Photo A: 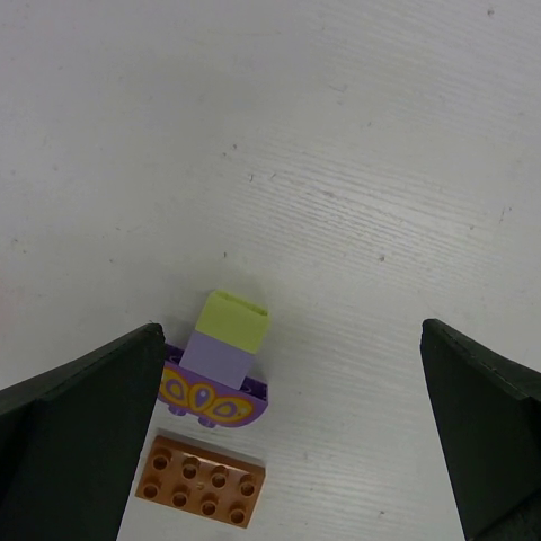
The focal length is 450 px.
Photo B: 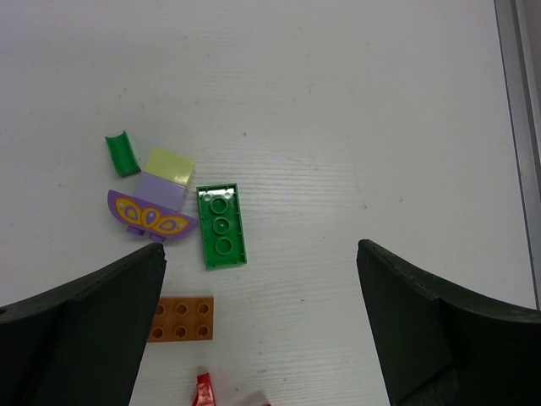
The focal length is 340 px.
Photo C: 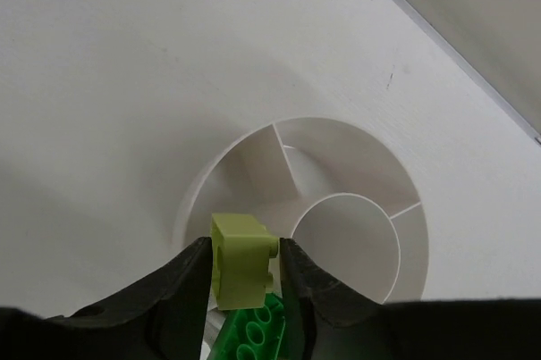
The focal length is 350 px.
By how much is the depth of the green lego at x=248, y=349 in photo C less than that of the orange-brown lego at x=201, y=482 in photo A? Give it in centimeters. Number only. 6.6
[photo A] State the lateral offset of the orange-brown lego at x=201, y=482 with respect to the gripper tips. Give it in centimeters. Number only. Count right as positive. -5.2
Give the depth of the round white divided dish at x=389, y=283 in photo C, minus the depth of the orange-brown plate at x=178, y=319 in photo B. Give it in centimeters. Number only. -6.9
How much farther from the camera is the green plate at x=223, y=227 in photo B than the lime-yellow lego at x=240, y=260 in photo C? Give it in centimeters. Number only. 13.0
